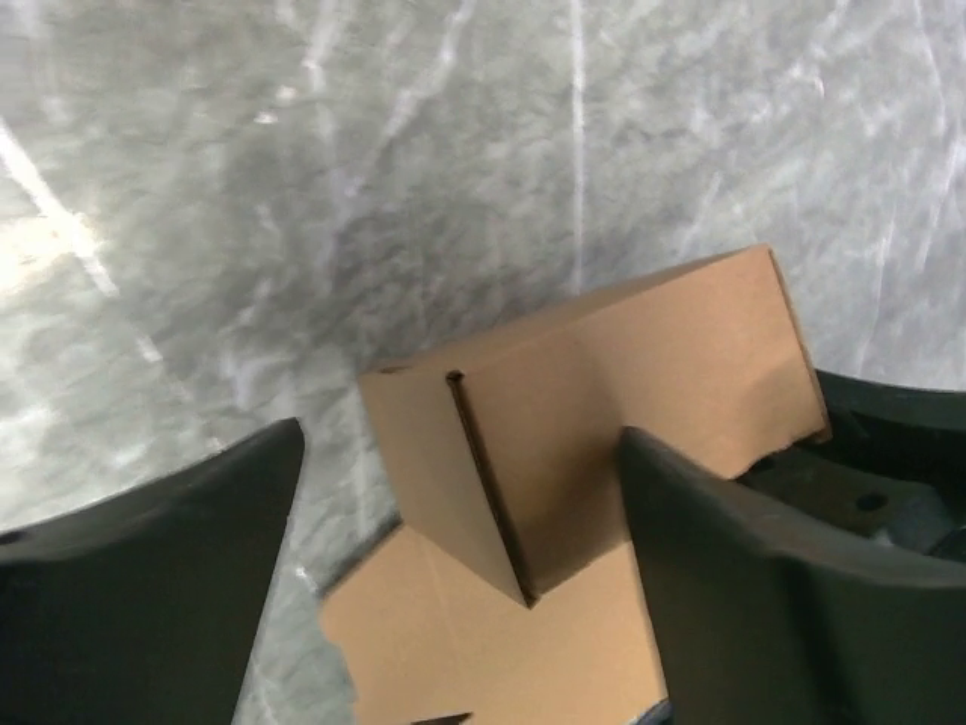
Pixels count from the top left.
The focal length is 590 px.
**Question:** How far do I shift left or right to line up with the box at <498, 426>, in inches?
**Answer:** 0.4 right

